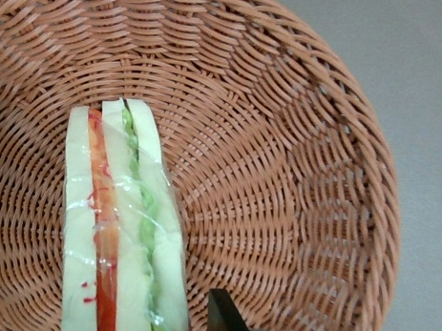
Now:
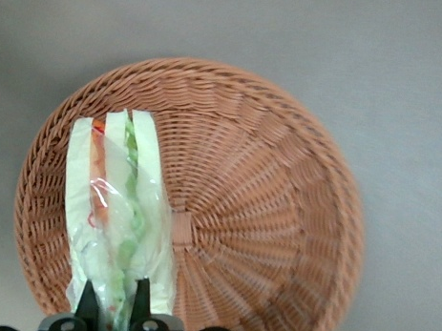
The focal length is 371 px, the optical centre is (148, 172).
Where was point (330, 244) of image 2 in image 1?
[351, 259]
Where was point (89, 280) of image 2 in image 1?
moved
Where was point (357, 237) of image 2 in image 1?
[395, 247]
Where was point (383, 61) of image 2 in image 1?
[415, 21]
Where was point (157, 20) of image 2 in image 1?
out of view
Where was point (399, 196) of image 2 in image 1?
[422, 200]
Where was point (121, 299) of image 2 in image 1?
moved
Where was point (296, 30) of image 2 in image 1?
out of view
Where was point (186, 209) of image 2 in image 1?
hidden
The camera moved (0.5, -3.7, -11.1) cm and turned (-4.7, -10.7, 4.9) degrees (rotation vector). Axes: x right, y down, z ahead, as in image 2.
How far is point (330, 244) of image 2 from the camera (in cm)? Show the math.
Match in image 1: (351, 259)
Lens distortion: small
Without the rotation = (351, 259) rotated by (4.7, 10.7, -4.9) degrees = (455, 214)
Disparity in x = 455 - 330 = 125 px
Pixels from centre = 455 - 148 = 307 px
Depth = (focal length * move right - pixels from centre * move ahead) / disparity = (371 * 0.5 - 307 * (-11.1)) / 125 = (185.5 - (-3407.7)) / 125 = 3593.2 / 125 = 28.7 cm
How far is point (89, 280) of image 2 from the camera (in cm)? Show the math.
Match in image 1: it moved, so can't triangulate
Estimated depth: about 14.5 cm
